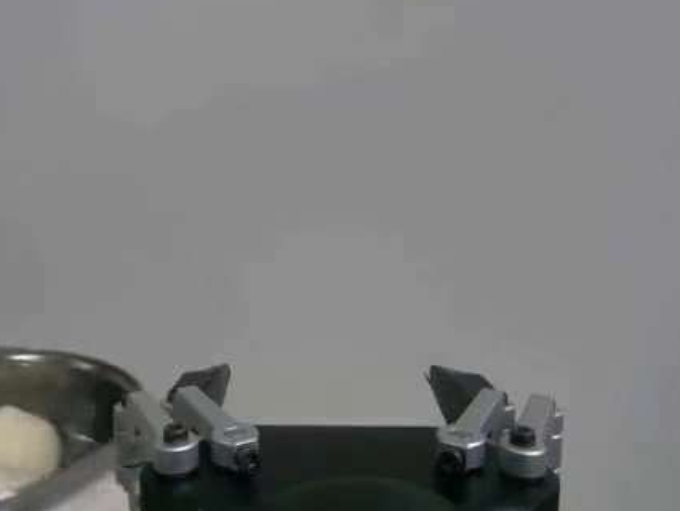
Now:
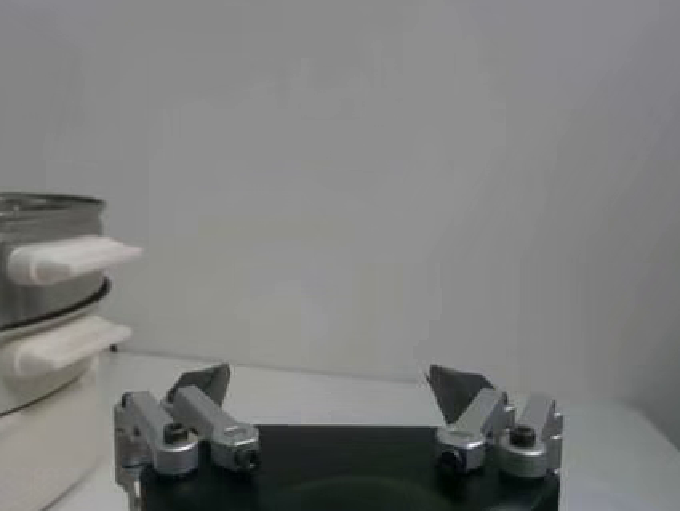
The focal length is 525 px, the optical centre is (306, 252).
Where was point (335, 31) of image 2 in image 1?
[478, 171]
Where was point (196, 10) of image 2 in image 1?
[312, 135]
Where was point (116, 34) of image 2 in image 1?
[226, 156]
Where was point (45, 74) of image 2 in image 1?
[154, 192]
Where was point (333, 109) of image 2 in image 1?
[469, 267]
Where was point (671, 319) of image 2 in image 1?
out of view
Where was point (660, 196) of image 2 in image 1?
out of view
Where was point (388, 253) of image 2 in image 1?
hidden
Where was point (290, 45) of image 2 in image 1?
[419, 184]
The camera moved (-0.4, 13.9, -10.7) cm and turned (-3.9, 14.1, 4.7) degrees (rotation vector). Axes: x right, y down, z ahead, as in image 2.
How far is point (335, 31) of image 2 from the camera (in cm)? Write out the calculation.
Same point in image 1: (478, 171)
Lens distortion: small
Without the rotation = (478, 171) rotated by (3.9, -14.1, -4.7) degrees = (336, 130)
Disparity in y = 130 - 31 = 99 px
Pixels from centre = 130 - 252 = -122 px
Depth = (focal length * move down - pixels from centre * move ahead) / disparity = (525 * 13.9 - (-122) * (-10.7)) / 99 = (7297.5 - 1305.4) / 99 = 5992.1 / 99 = 60.5 cm
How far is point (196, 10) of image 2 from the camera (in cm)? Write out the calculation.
Same point in image 1: (312, 135)
Lens distortion: small
Without the rotation = (312, 135) rotated by (3.9, -14.1, -4.7) degrees = (168, 98)
Disparity in y = 98 - 10 = 88 px
Pixels from centre = 98 - 252 = -154 px
Depth = (focal length * move down - pixels from centre * move ahead) / disparity = (525 * 13.9 - (-154) * (-10.7)) / 88 = (7297.5 - 1647.8) / 88 = 5649.7 / 88 = 64.2 cm
